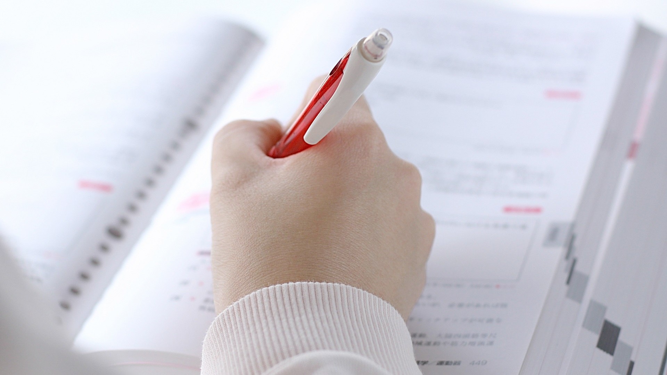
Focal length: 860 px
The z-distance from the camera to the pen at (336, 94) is 308mm.
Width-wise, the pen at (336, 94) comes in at 14mm.
